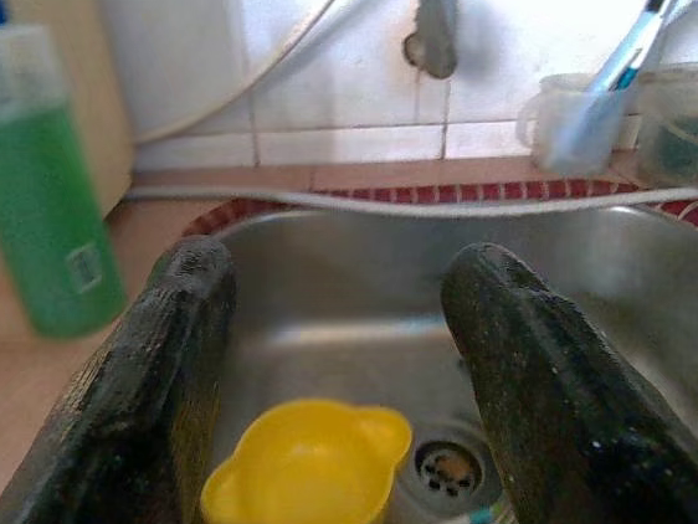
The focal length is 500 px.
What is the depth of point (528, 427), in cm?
7.1
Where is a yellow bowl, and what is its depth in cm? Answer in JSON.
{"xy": [307, 467], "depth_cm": 34.5}
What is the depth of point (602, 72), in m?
0.409
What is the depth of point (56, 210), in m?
0.262
